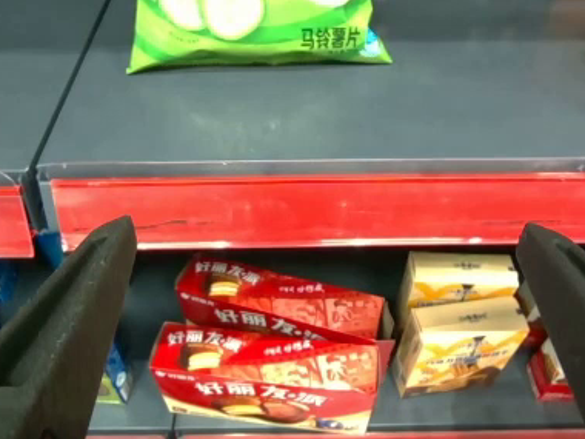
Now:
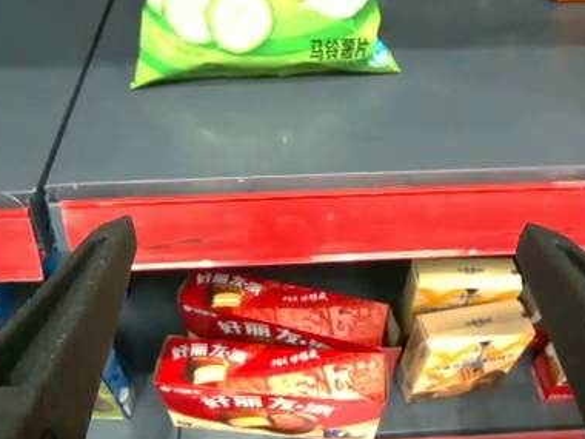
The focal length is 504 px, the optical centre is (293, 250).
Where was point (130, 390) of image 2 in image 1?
[127, 375]
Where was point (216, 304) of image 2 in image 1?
[213, 292]
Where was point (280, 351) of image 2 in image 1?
[275, 341]
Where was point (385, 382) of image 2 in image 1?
[377, 374]
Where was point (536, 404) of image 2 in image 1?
[531, 401]
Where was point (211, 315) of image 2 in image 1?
[208, 303]
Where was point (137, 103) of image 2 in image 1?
[132, 88]
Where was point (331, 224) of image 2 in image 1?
[315, 209]
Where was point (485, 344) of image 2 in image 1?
[479, 339]
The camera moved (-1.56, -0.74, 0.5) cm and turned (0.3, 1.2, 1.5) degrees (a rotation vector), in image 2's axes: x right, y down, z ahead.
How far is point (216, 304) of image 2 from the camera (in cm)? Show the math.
Same point in image 1: (213, 292)
Lens distortion: small
Corrected for the turn = (213, 292) rotated by (-0.3, -1.2, -1.5) degrees = (203, 297)
Parallax in x = 203 − 216 = -13 px
Pixels from centre = 203 − 293 = -90 px
Depth = (focal length × move right − pixels from centre × move ahead) / parallax = (504 × (-1.56) − (-90) × 0.5) / (-13) = (-786.24 − (-45)) / (-13) = -741.24 / (-13) = 57.0 cm
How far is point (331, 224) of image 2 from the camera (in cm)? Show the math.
Same point in image 1: (315, 209)
Lens distortion: small
Corrected for the turn = (315, 209) rotated by (-0.3, -1.2, -1.5) degrees = (303, 211)
Parallax in x = 303 − 331 = -28 px
Pixels from centre = 303 − 293 = 10 px
Depth = (focal length × move right − pixels from centre × move ahead) / parallax = (504 × (-1.56) − 10 × 0.5) / (-28) = (-786.24 − 5) / (-28) = -791.24 / (-28) = 28.3 cm
